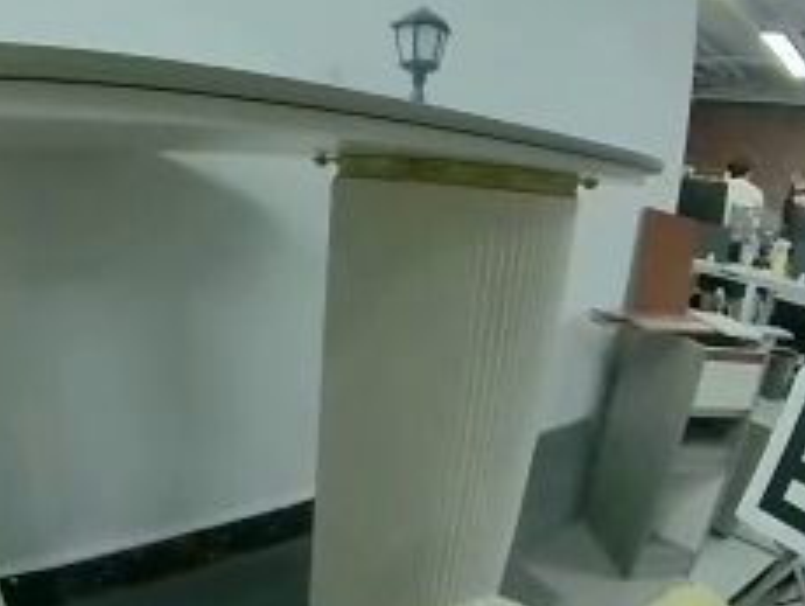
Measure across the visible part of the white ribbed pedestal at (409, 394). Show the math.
Physical size ≈ 24.7 cm
Edge pixels: (324, 390), (541, 401)
Apparent size = √((541 - 324)² + (401 - 390)²) = 217 px
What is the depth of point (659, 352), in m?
1.28
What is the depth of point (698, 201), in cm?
295.8
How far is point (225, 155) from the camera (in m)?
0.75
